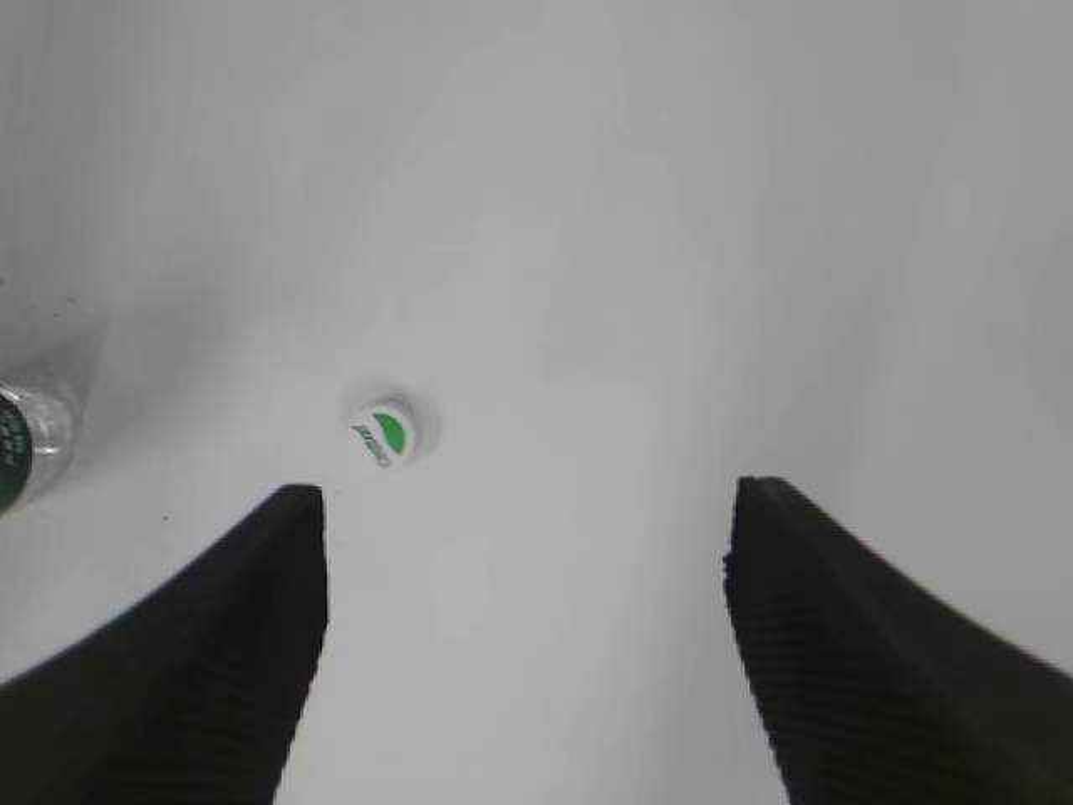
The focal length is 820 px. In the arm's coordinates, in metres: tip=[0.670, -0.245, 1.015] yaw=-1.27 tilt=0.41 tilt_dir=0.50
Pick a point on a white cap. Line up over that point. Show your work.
White cap: pixel (386, 426)
Where the gripper would land: (567, 415)
Error right in the picture ≈ -0.079 m
Error up in the picture ≈ -0.005 m
Picture right, in the arm's axes = (cos(yaw), sin(yaw)) = (cos(-1.27), sin(-1.27)) = (0.296, -0.955)
Picture up, in the arm's axes = (-sin(yaw), cos(yaw)) = (0.955, 0.296)
Move = error right × picture right + error up × picture up = -0.079 × (0.296, -0.955) + (-0.005) × (0.955, 0.296) = (-0.028, 0.074) m
Goal = tip + move = (0.670, -0.245) + (-0.028, 0.074) = (0.642, -0.171) m
Length of the move = √((-0.028)² + 0.074²) = 0.079 m
Already lined up (within 0.02 m)? 0.079 ≥ 0.02, so no
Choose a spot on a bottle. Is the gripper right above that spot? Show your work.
Bottle: pixel (39, 410)
Where the gripper would land: (567, 415)
Error right in the picture ≈ -0.228 m
Error up in the picture ≈ 0.003 m
Picture right, in the arm's axes = (cos(yaw), sin(yaw)) = (cos(-1.27), sin(-1.27)) = (0.296, -0.955)
Picture up, in the arm's axes = (-sin(yaw), cos(yaw)) = (0.955, 0.296)
Move = error right × picture right + error up × picture up = -0.228 × (0.296, -0.955) + 0.003 × (0.955, 0.296) = (-0.065, 0.219) m
Goal = tip + move = (0.670, -0.245) + (-0.065, 0.219) = (0.605, -0.026) m
Length of the move = √((-0.065)² + 0.219²) = 0.228 m
Lined up (within 0.02 m)? 0.228 ≥ 0.02, so no
